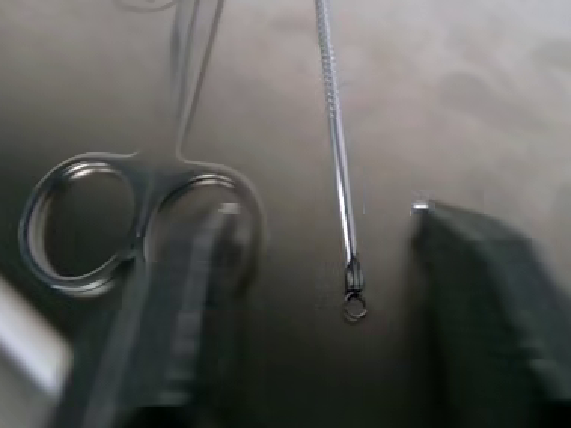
From this vantage point, how far off is the thin probe located at 330,86?
A) 23.0 centimetres
B) 12.2 centimetres
Answer:
B) 12.2 centimetres
Is the spot at pixel 437,267 more remote from the camera than the tray floor located at 568,55?
A) Yes
B) No
Answer:
B) No
Give the depth of the spot at pixel 467,157 relative to the camera.
A) 11.5 centimetres
B) 5.5 centimetres
Answer:
A) 11.5 centimetres
I'd like the distance from the camera to the spot at pixel 503,8.
A) 24.6 centimetres
B) 12.9 centimetres
Answer:
B) 12.9 centimetres
Say the depth of the spot at pixel 500,64.
A) 12.3 centimetres
B) 25.6 centimetres
C) 5.9 centimetres
D) 2.9 centimetres
Answer:
A) 12.3 centimetres
